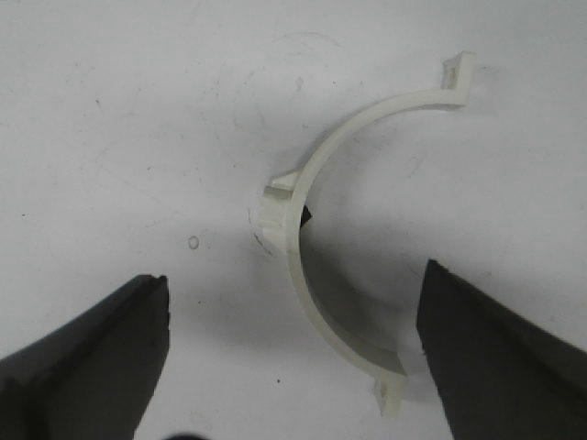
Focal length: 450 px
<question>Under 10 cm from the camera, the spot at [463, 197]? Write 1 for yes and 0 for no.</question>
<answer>0</answer>
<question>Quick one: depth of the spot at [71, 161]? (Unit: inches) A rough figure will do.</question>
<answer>about 8 in</answer>
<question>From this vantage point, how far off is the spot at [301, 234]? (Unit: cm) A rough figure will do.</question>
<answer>about 20 cm</answer>
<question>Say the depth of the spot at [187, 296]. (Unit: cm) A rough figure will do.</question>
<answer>about 20 cm</answer>
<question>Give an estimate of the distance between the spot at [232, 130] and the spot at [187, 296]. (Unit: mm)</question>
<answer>about 77 mm</answer>
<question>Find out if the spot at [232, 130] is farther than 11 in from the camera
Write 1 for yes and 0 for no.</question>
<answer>0</answer>
